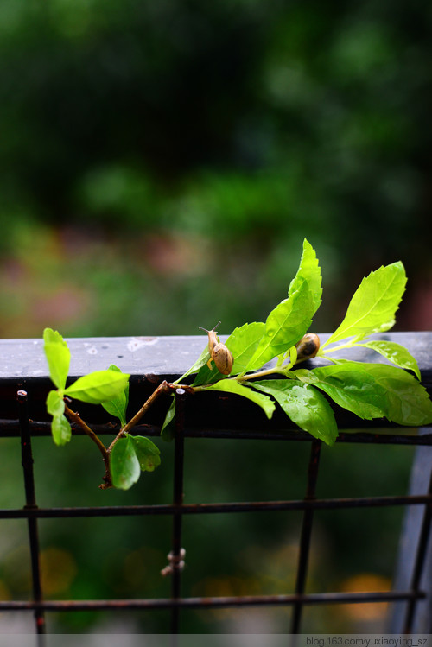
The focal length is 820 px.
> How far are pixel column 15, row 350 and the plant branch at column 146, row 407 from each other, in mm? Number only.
57
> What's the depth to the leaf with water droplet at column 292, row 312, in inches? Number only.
11.1
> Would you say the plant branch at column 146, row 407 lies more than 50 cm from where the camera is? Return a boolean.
false
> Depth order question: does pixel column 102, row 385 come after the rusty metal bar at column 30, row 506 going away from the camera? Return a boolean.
false
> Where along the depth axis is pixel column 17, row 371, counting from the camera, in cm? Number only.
29.6
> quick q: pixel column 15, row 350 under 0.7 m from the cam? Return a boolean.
true
